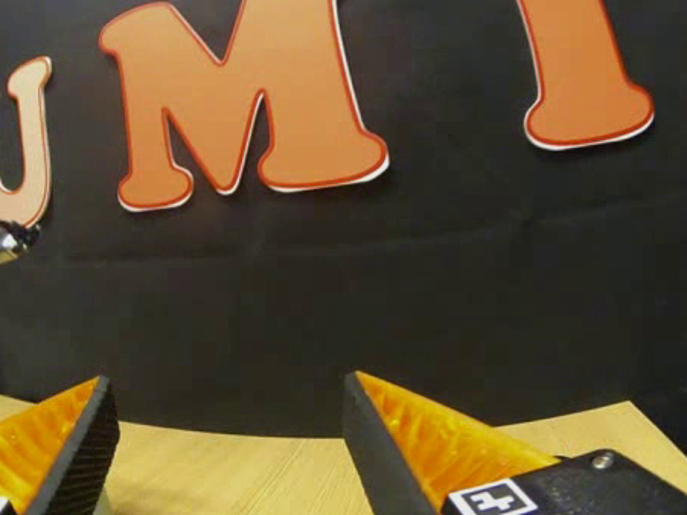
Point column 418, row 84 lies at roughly 0.485 meters from the camera.
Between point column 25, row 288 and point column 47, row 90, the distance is 0.379 meters.
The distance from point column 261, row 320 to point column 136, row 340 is 0.202 meters.
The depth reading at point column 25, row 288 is 0.691 meters.
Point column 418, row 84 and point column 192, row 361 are 0.483 meters apart.
